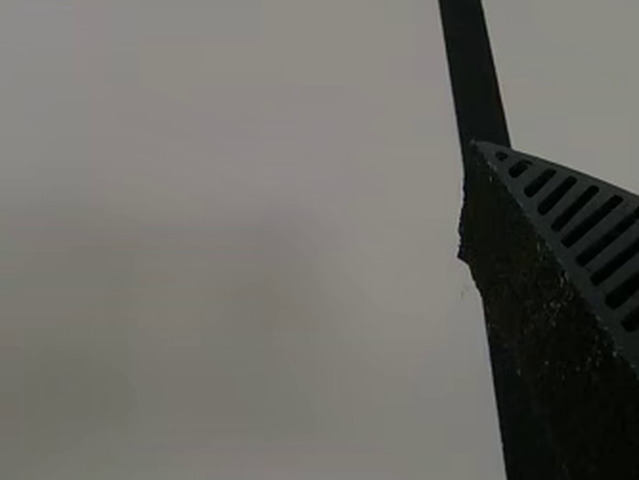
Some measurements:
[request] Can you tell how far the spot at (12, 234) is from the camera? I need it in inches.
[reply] It's roughly 12.7 inches from the lens.
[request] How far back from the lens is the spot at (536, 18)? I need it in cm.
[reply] Somewhere near 42.2 centimetres.
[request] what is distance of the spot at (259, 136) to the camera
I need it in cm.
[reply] 36.3 centimetres from the camera.
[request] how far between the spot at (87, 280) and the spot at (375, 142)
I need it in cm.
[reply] Approximately 15.0 centimetres.
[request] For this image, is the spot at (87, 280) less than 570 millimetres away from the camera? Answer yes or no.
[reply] Yes.
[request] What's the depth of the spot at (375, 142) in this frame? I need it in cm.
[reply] 36.5 centimetres, roughly.
